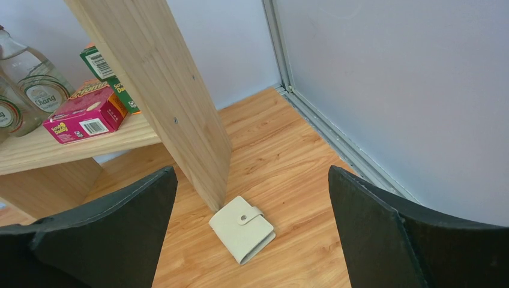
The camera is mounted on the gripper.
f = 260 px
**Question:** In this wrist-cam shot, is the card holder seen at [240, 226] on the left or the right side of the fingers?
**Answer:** Should be left.

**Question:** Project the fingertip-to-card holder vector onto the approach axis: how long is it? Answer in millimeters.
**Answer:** Roughly 88 millimetres.

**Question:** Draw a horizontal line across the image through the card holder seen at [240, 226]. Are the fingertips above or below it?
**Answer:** The fingertips appear above the card holder seen at [240, 226] in the image.

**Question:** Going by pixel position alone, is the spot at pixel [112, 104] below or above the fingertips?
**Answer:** The spot at pixel [112, 104] appears above the fingertips in the image.

